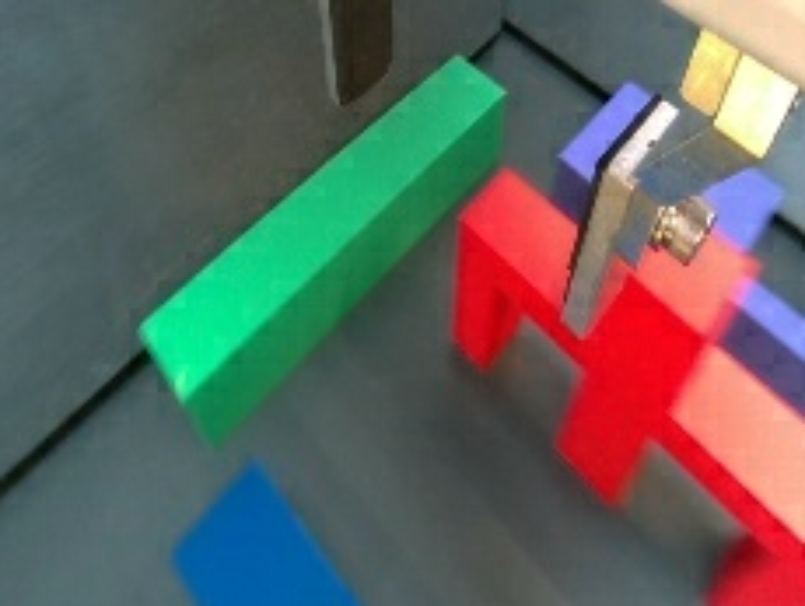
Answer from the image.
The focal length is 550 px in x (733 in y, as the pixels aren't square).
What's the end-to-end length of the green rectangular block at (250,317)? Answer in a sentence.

I'd say 19.6 cm.

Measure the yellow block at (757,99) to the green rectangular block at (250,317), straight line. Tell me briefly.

approx 19.4 cm

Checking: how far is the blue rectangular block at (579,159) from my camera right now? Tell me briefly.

28.4 cm, roughly.

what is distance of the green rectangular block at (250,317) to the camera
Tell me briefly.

23.1 cm.

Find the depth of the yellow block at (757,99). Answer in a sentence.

That's 8.9 cm.

